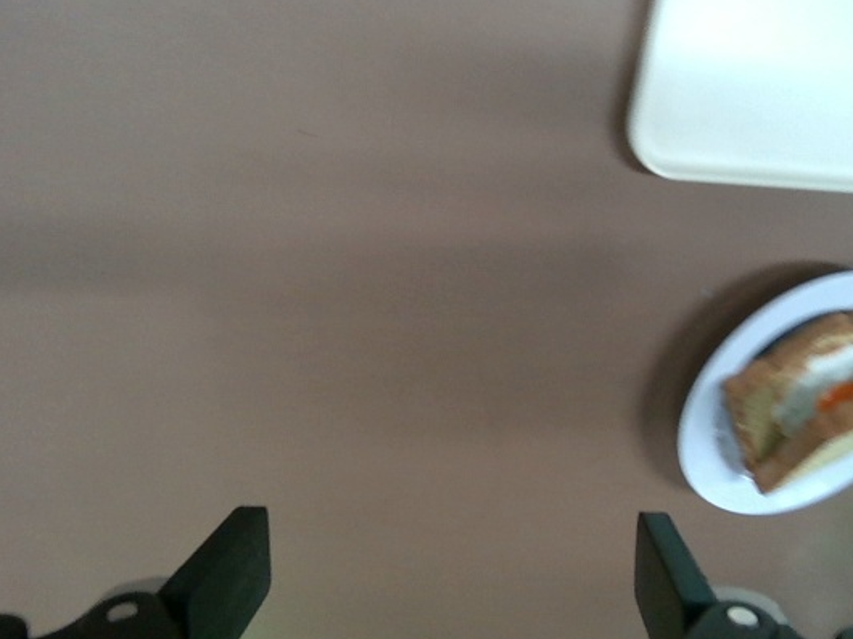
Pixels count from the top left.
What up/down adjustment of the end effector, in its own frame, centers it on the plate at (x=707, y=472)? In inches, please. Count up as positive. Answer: -3.6
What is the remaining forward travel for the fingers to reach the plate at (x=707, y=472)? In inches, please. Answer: 12.1
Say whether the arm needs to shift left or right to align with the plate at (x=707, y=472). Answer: right
